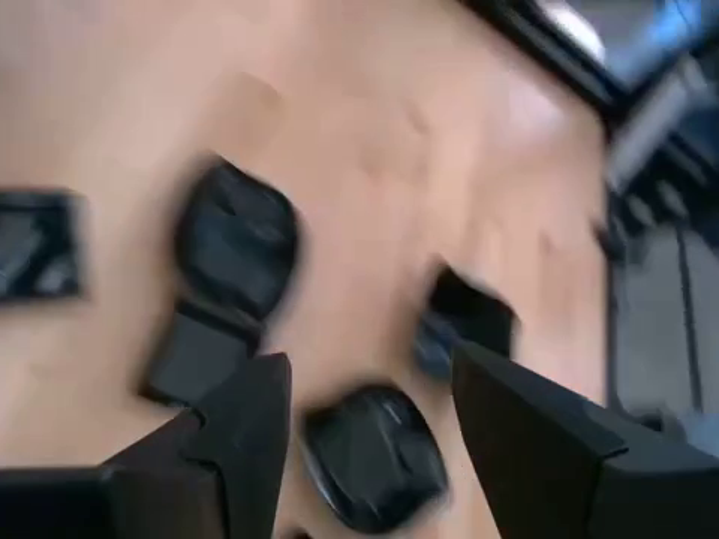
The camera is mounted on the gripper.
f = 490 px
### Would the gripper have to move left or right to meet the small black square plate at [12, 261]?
Should be left.

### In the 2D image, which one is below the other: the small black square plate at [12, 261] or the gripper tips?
In the 2D image, the gripper tips are below the small black square plate at [12, 261].

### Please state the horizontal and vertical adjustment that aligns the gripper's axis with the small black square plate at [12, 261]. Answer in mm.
The gripper should go 166 mm to the left and 21 mm down.

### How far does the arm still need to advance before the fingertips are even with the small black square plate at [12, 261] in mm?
Something like 133 mm.

